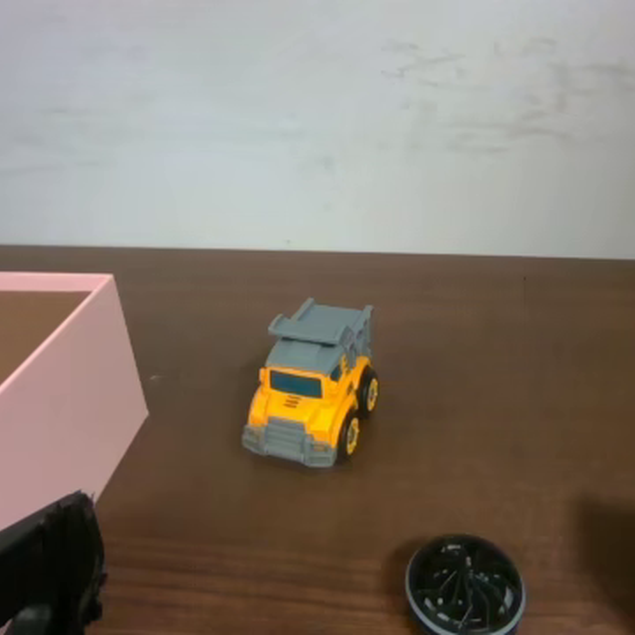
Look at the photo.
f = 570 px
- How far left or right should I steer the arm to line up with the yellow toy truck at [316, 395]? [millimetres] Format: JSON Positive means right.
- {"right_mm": -35}
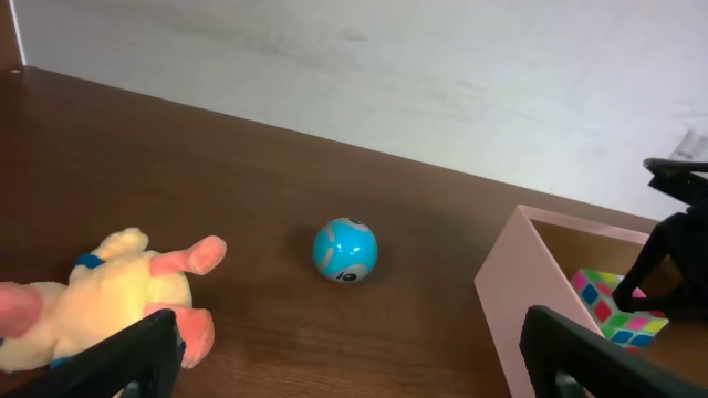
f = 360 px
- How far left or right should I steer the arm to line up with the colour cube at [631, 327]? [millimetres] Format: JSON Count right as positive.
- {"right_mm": 255}
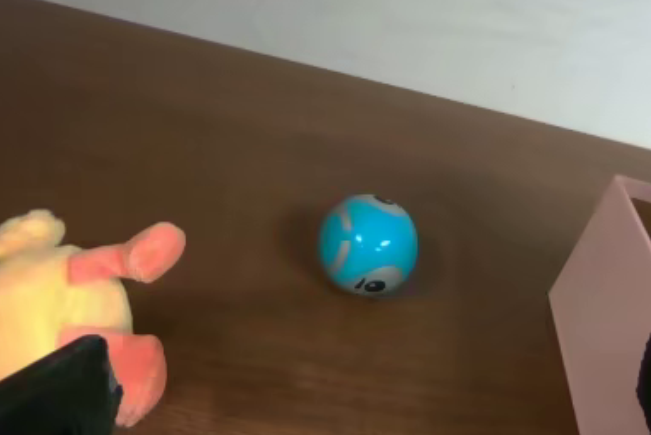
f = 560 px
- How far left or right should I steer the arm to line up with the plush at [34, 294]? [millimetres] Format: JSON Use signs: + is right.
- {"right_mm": -133}
